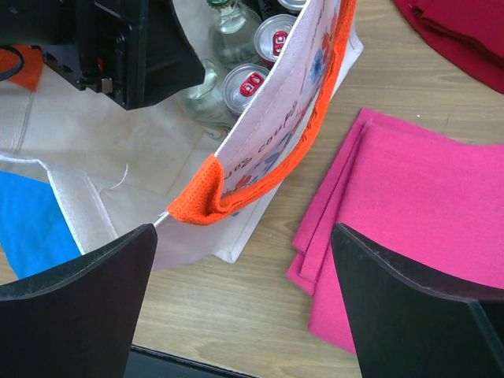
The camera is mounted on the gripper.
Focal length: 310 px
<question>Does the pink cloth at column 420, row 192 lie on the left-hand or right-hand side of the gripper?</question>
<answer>right</answer>
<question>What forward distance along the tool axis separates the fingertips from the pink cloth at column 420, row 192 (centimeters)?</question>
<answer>13 centimeters</answer>
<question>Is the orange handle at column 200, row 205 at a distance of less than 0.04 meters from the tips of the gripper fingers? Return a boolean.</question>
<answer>true</answer>
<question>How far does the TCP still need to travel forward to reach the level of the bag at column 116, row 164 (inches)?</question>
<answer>6 inches</answer>
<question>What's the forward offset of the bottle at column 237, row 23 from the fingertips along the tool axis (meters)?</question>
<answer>0.24 meters</answer>
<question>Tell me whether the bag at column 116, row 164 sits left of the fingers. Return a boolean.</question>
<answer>true</answer>
